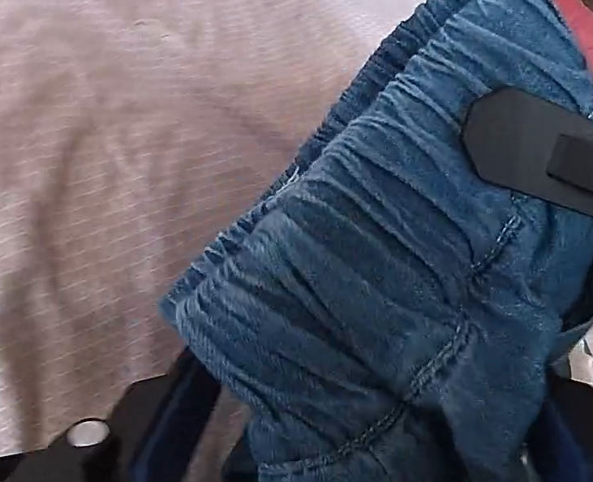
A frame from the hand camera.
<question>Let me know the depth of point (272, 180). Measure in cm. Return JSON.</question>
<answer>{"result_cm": 23.9}</answer>
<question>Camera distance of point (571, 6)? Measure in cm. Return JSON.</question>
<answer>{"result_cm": 102.1}</answer>
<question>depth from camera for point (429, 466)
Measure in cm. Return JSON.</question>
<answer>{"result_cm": 8.9}</answer>
